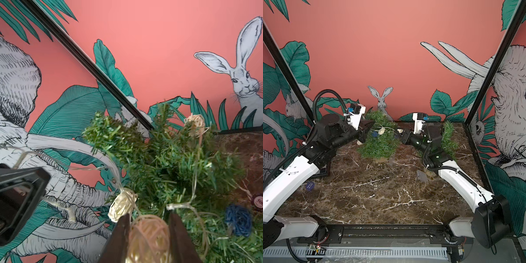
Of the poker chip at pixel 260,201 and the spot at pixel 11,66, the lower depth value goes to the poker chip at pixel 260,201.
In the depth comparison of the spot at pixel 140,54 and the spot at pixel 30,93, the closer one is the spot at pixel 140,54.
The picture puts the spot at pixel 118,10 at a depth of 18.8 inches.
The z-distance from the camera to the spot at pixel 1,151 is 23.3 inches.
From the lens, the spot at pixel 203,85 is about 18.8 inches away.
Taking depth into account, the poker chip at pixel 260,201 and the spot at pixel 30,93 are 33.0 inches apart.
